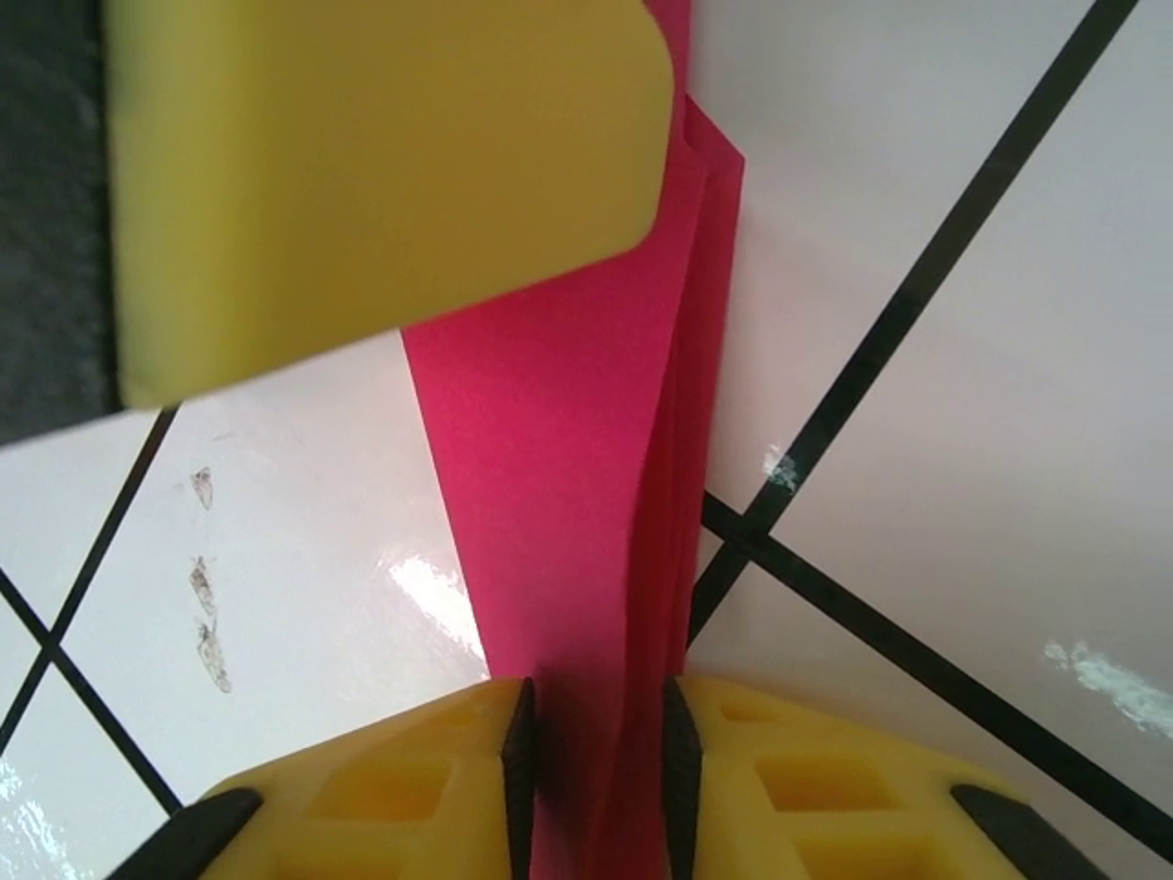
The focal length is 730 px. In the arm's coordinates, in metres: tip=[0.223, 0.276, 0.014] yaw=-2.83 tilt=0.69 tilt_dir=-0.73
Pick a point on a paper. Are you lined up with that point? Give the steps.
Paper: pixel (569, 389)
Going straight down, the gripper lands at: (602, 715)
Error right in the image: about -0.002 m
Error up in the image: about 0.042 m
Image right, in the arm's axes = (cos(yaw), sin(yaw)) = (cos(-2.83), sin(-2.83)) = (-0.952, -0.307)
Image up, in the arm's axes = (-sin(yaw), cos(yaw)) = (0.307, -0.952)
Move = error right * image right + error up * image up = -0.002 * (-0.952, -0.307) + 0.042 * (0.307, -0.952) = (0.015, -0.039) m
Goal = tip + move = (0.223, 0.276) + (0.015, -0.039) = (0.238, 0.237) m
Distance to move = sqrt(0.015^2 + (-0.039)^2) = 0.042 m
Lined up (within 0.02 m)? 0.042 >= 0.02, so no
